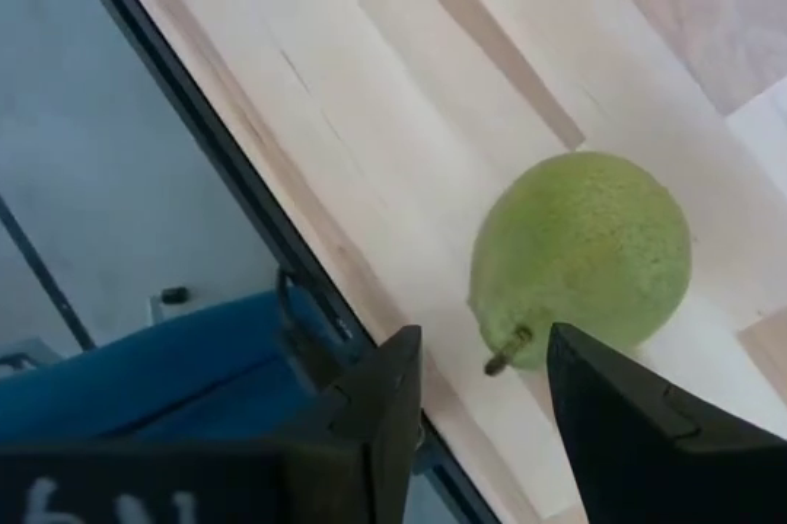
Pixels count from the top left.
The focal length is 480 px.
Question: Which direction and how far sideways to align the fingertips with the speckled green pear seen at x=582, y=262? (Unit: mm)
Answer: Right 29 millimetres

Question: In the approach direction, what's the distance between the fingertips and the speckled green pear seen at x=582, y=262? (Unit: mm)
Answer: Approx. 31 millimetres

